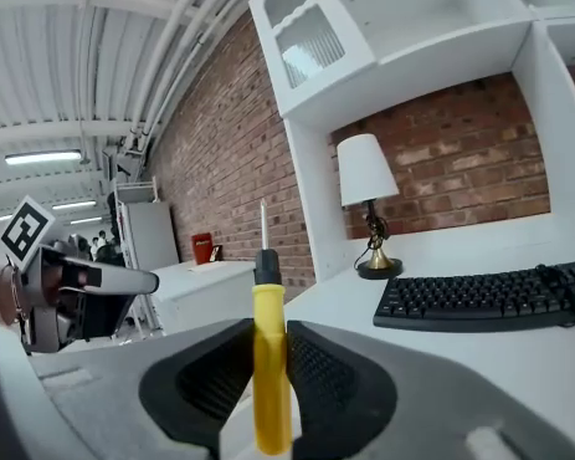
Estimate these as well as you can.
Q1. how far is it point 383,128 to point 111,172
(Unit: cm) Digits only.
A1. 428.6

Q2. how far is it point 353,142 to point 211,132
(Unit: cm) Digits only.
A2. 128.3

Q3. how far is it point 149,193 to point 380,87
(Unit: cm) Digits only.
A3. 310.9

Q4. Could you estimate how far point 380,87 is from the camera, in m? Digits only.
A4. 0.425

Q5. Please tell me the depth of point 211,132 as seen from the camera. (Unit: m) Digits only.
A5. 1.326

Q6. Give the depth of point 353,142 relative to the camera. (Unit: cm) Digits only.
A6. 46.1

